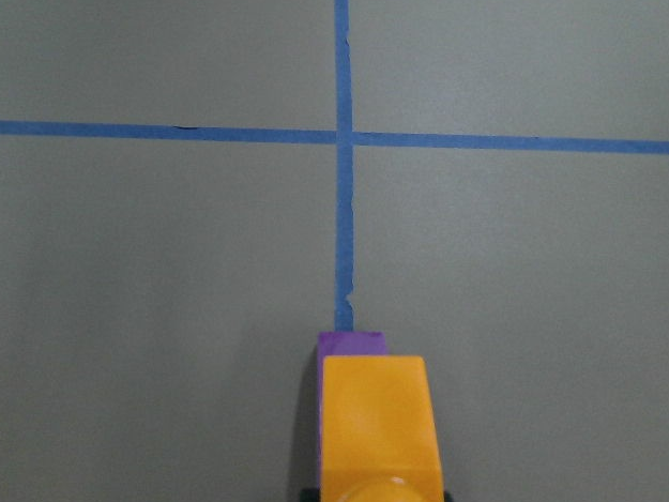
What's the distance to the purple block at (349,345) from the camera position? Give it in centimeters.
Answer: 22.0 centimeters
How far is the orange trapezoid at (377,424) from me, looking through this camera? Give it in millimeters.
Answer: 153 millimeters
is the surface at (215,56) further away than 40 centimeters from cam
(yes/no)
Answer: No
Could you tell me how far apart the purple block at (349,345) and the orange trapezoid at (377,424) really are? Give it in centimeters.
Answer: 6.8 centimeters
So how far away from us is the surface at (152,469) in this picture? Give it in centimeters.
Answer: 22.0 centimeters
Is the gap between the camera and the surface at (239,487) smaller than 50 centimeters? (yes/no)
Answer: Yes
